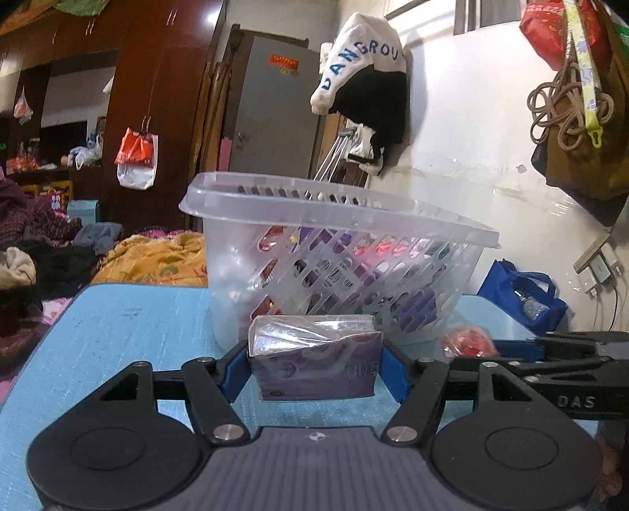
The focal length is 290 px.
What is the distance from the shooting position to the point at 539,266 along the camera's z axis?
0.628 metres

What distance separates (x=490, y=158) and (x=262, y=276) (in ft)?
3.091

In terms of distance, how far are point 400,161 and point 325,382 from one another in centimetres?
136.4

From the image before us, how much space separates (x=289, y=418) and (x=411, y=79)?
153.2 centimetres

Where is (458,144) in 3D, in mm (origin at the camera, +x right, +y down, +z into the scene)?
(541, -507, 921)

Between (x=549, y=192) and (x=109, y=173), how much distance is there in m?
2.625

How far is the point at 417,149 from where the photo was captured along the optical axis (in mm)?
1155

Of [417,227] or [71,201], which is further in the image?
[71,201]

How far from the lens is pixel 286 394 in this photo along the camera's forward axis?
13.3 cm

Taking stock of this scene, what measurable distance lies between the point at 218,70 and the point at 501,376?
286.8 centimetres

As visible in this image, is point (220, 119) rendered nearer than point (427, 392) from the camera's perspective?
No

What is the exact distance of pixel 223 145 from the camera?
7.604ft

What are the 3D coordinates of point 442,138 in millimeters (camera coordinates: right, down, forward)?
(514, -563, 1001)

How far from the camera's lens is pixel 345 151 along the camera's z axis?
170.1cm

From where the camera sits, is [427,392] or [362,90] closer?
[427,392]

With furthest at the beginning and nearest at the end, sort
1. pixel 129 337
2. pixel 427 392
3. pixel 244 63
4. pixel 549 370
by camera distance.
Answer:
pixel 244 63 > pixel 129 337 > pixel 549 370 > pixel 427 392

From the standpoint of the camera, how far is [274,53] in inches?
80.19

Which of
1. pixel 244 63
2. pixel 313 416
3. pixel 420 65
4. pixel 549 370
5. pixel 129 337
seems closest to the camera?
pixel 549 370

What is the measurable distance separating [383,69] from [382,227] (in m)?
1.352

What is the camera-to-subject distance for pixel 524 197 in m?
0.671

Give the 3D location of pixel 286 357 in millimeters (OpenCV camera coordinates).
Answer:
(-12, 35, 127)

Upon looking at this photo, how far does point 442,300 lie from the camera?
26.8 cm

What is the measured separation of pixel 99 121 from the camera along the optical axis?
189.3cm
